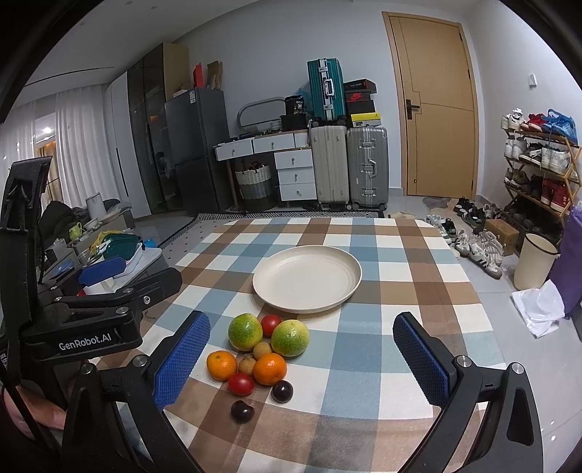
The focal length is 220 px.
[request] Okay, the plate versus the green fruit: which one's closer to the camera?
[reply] the green fruit
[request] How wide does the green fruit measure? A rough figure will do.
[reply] 5 centimeters
